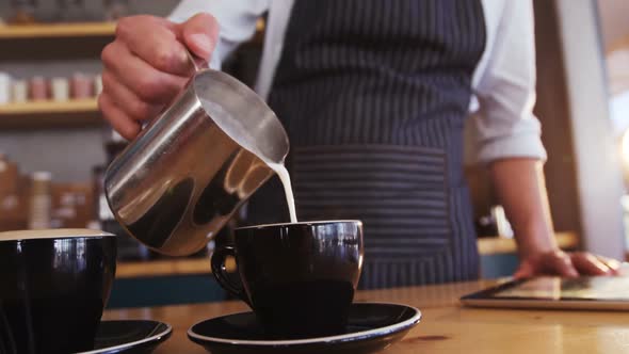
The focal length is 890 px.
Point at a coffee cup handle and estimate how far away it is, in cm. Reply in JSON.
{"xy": [223, 273], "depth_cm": 66.1}
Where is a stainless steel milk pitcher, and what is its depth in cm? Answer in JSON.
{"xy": [194, 165], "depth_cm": 69.6}
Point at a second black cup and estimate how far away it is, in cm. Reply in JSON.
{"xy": [295, 275], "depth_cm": 61.4}
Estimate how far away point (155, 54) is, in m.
0.744
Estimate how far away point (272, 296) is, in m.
0.620
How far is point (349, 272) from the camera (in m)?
0.629
